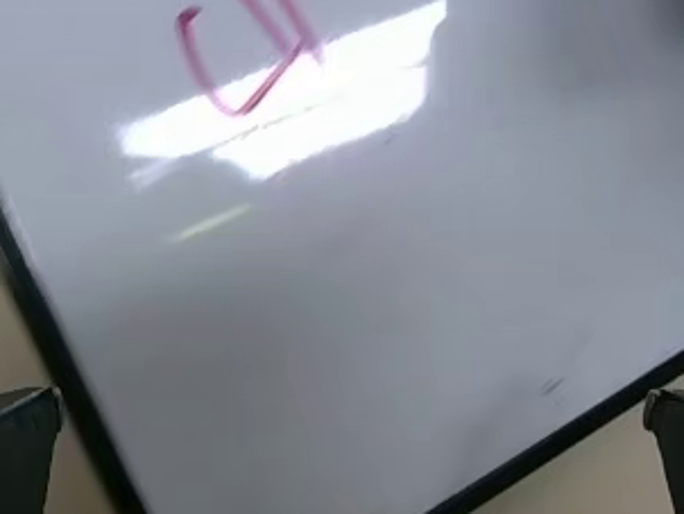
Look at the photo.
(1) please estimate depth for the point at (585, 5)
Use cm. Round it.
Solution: Around 19 cm.
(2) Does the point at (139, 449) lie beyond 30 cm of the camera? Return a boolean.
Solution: False
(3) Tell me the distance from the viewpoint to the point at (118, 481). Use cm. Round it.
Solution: Around 14 cm.
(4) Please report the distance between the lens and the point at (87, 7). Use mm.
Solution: Around 145 mm.
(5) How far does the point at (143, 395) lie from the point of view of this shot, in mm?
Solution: Around 139 mm.
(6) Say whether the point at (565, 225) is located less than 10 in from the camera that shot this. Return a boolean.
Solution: True
